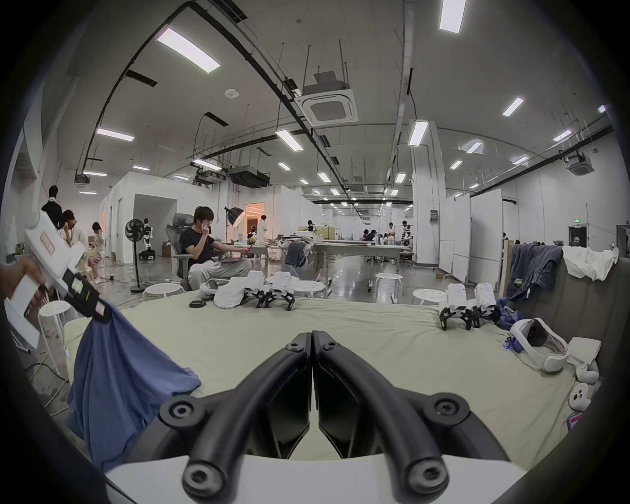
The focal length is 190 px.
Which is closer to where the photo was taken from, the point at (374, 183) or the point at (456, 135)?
the point at (456, 135)
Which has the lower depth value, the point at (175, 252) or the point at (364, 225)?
the point at (175, 252)
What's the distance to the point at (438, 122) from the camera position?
about 449 cm
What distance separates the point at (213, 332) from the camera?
about 60 cm
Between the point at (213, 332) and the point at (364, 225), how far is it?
about 724 cm
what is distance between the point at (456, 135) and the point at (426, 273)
about 536 cm
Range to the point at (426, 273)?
about 438 cm
